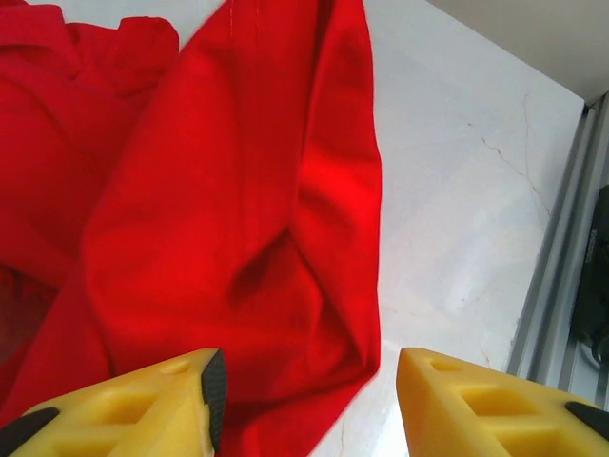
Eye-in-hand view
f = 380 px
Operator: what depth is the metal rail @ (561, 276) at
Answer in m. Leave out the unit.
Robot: 0.33
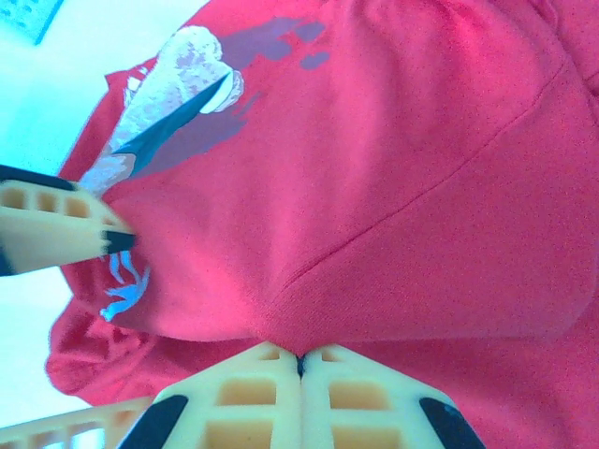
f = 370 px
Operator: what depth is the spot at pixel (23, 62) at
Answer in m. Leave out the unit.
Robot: 0.41
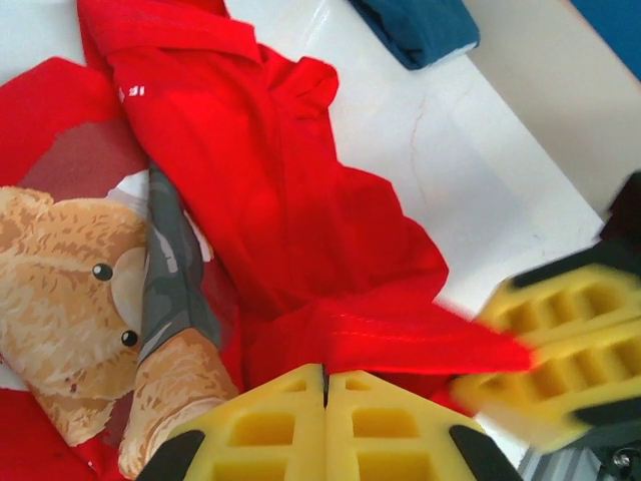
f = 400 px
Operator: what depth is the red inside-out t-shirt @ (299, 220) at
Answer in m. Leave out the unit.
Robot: 0.28
